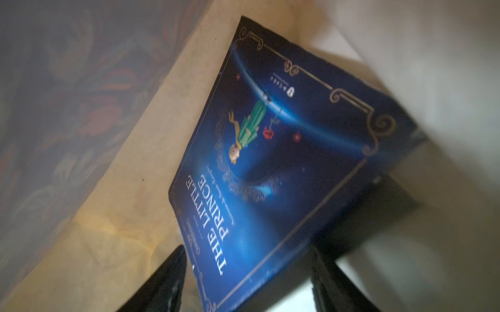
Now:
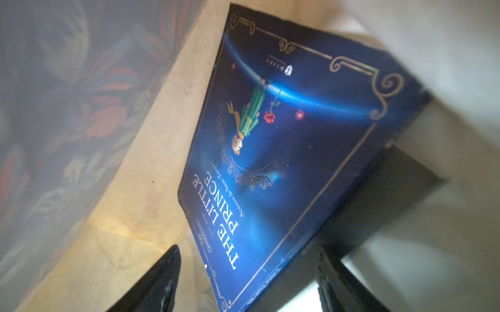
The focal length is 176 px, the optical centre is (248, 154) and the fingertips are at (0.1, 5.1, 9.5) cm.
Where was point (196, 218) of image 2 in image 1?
[186, 218]
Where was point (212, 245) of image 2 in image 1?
[201, 247]
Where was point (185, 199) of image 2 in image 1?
[176, 198]
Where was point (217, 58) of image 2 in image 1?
[222, 66]
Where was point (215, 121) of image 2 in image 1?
[214, 126]
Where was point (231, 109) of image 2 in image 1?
[232, 118]
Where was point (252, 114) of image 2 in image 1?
[251, 127]
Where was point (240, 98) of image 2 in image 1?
[242, 109]
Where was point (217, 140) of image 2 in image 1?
[215, 146]
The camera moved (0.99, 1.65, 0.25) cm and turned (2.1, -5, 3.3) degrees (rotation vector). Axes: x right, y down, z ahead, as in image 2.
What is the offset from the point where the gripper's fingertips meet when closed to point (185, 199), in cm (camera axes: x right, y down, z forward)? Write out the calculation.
Same point in image 1: (176, 198)
Lens distortion: small
Without the rotation = (176, 198) rotated by (-2.1, 5, -3.3) degrees = (195, 207)
Shift in x = 195 − 185 = 10 px
Pixels from centre = 195 − 248 = -53 px
Depth = (focal length × move right − pixels from centre × move ahead) ÷ shift = (176 × 0.99 − (-53) × 0.25) ÷ 10 = (174.24 − (-13.25)) ÷ 10 = 187.49 ÷ 10 = 18.7 cm
Right of the camera ≈ -6.7 cm
Down from the camera ≈ 4.5 cm
Offset = (right, down, depth) − fingertips = (-6.7, 4.5, 18.7) − (0.1, 5.1, 9.5) = (-6.8, -0.6, 9.2) cm
If I closed now, would that point be between the fingertips? no
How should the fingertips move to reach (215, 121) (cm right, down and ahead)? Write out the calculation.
Same point in image 1: (214, 126)
Lens distortion: small
Without the rotation = (214, 126) rotated by (-2.1, 5, -3.3) degrees = (228, 134)
Shift in x = 228 − 215 = 13 px
Pixels from centre = 228 − 248 = -20 px
Depth = (focal length × move right − pixels from centre × move ahead) ÷ shift = (176 × 0.99 − (-20) × 0.25) ÷ 13 = (174.24 − (-5)) ÷ 13 = 179.24 ÷ 13 = 13.8 cm
Right of the camera ≈ -2.6 cm
Down from the camera ≈ -2.4 cm
Offset = (right, down, depth) − fingertips = (-2.6, -2.4, 13.8) − (0.1, 5.1, 9.5) = (-2.7, -7.5, 4.3) cm
If I closed now, would that point be between the fingertips? no
